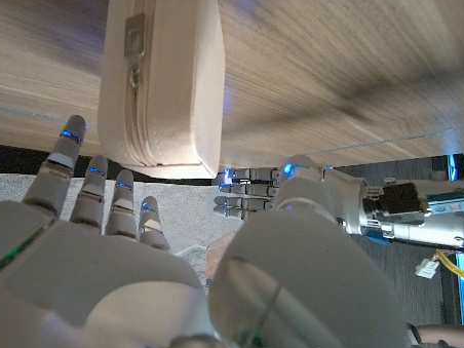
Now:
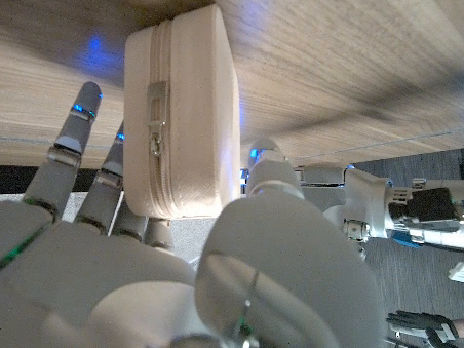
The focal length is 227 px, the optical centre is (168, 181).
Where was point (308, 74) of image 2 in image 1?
[297, 50]
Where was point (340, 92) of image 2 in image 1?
[326, 76]
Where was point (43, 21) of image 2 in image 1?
out of view
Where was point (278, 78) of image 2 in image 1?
[268, 52]
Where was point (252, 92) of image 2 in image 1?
[242, 68]
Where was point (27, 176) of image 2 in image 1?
[7, 156]
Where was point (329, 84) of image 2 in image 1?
[316, 65]
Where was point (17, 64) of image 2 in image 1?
[0, 5]
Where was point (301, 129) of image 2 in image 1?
[287, 120]
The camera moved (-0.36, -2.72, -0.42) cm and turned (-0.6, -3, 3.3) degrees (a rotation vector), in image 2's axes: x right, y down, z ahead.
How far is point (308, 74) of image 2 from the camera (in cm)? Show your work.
Match in image 1: (297, 50)
Lens distortion: small, but non-square pixels can throw off triangulation
Depth by eye ≈ 18.1 cm
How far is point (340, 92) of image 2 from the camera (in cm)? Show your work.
Match in image 1: (326, 76)
Lens distortion: small, but non-square pixels can throw off triangulation
Depth by eye ≈ 21.3 cm
